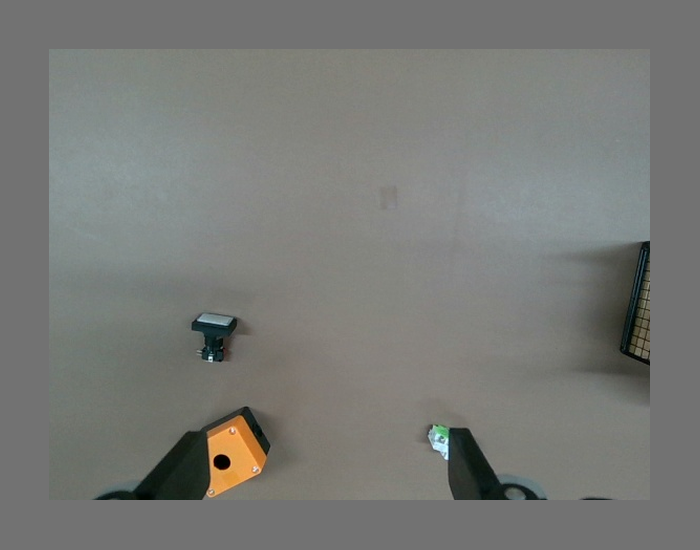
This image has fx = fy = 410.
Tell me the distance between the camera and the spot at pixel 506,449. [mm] The spot at pixel 506,449 is at a depth of 568 millimeters.
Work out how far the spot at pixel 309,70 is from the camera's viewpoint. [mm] The spot at pixel 309,70 is at a depth of 518 millimeters.
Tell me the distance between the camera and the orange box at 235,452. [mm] Looking through the camera, the orange box at 235,452 is about 498 millimeters away.
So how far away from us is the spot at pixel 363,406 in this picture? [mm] The spot at pixel 363,406 is at a depth of 562 millimeters.
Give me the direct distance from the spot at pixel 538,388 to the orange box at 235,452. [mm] From the spot at pixel 538,388 to the orange box at 235,452 it is 415 millimeters.
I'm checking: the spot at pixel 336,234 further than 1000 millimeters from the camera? no
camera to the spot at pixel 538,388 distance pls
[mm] As far as I can tell, the spot at pixel 538,388 is 558 millimeters from the camera.
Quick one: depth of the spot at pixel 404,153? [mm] The camera's distance to the spot at pixel 404,153 comes out to 527 millimeters.
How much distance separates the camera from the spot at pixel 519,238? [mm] The spot at pixel 519,238 sits 538 millimeters from the camera.
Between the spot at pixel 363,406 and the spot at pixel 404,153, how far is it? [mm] The 3D distance between the spot at pixel 404,153 and the spot at pixel 363,406 comes to 346 millimeters.
